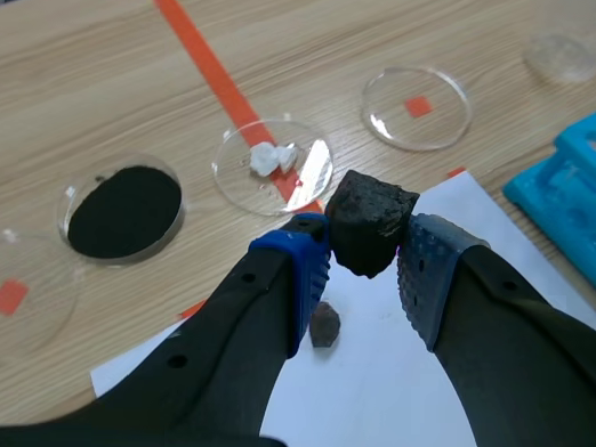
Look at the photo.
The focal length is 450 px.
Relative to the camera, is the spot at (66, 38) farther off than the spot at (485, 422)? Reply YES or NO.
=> YES
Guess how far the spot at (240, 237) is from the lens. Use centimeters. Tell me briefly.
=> Roughly 31.5 centimetres.
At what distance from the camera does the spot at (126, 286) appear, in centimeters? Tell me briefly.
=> Estimated at 29.8 centimetres.
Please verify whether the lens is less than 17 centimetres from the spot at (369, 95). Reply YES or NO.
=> NO
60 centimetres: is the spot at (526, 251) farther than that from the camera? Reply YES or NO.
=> NO
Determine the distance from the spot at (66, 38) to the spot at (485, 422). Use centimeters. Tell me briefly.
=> ~46.3 centimetres
